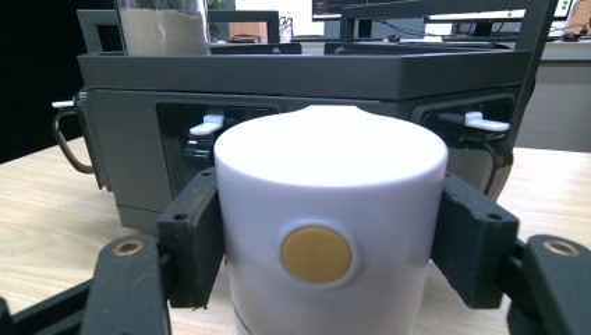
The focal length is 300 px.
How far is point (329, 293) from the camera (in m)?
0.07
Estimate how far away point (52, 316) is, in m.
0.06
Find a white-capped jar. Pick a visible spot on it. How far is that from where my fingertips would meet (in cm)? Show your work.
Where the fingertips would meet: at (319, 185), depth ≈ 11.2 cm
White-capped jar: at (329, 231), depth ≈ 6.3 cm
Ahead = object depth - fingertip depth = 6.3 - 11.2 = -4.9 cm
Right of the fingertips ≈ -0.2 cm
Down from the fingertips ≈ 0.7 cm
Total distance = sqrt(ahead^2 + right^2 + down^2) = sqrt((-4.9)^2 + (-0.2)^2 + 0.7^2) = 5.0 cm
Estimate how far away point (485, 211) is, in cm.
7.2
